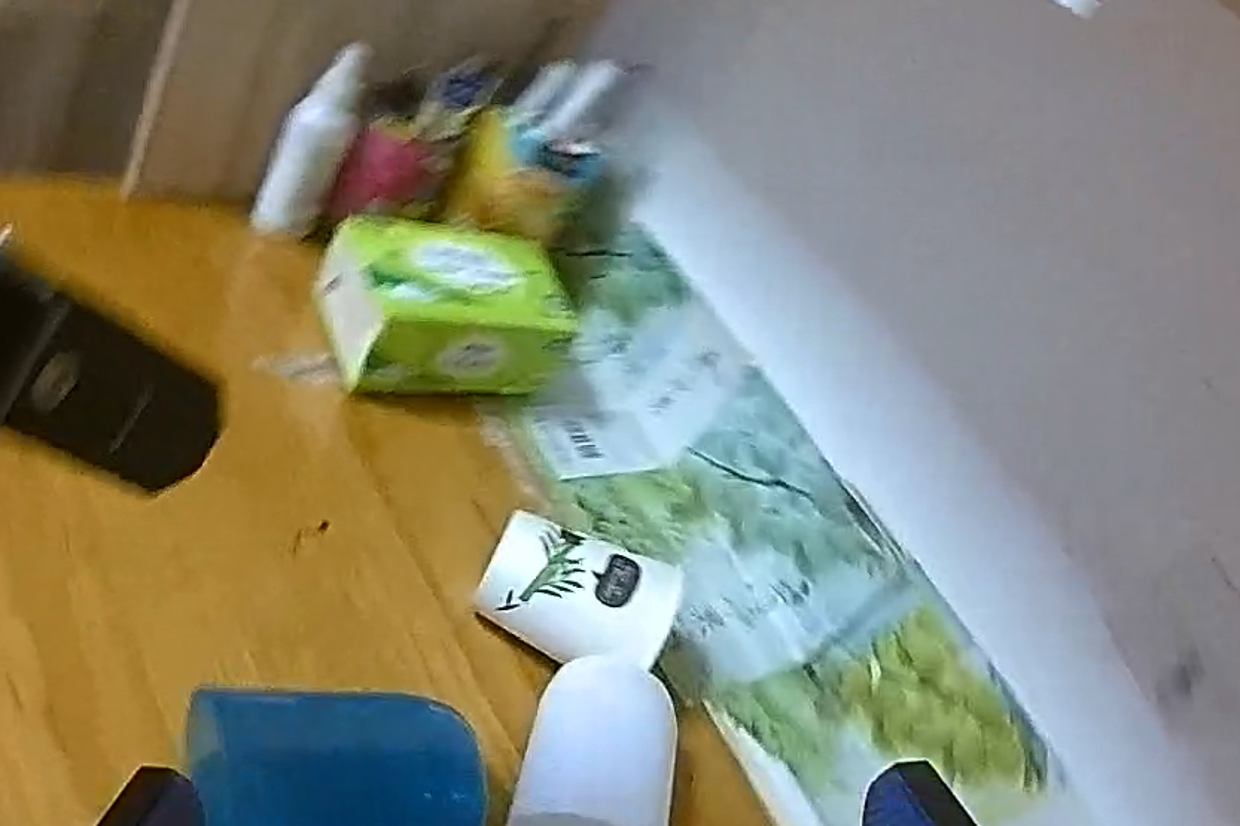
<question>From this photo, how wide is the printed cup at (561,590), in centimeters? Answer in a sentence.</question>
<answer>The width across the printed cup at (561,590) works out to 5.6 centimeters.</answer>
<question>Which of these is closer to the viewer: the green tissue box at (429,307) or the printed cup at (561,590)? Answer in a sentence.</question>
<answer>Of the printed cup at (561,590) and the green tissue box at (429,307), the one nearer the lens is the printed cup.</answer>
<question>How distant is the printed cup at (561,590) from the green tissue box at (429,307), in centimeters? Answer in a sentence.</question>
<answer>distance from the green tissue box at (429,307) to the printed cup at (561,590) is roughly 17.0 centimeters</answer>
